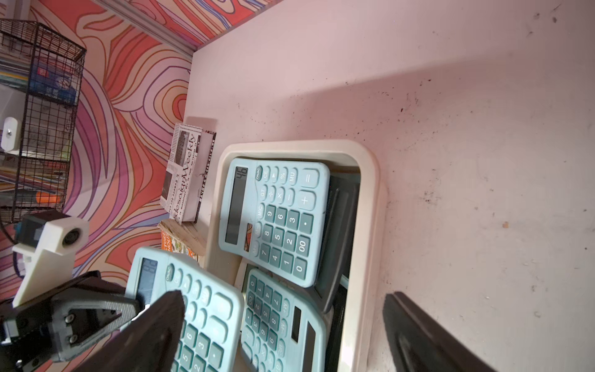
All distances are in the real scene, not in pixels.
pixel 522,280 → pixel 267,172 length:
28.0 centimetres
depth to pixel 235,221:
28.6 centimetres
less depth (pixel 461,268 vs the storage box located at 370,225):
The storage box located at 370,225
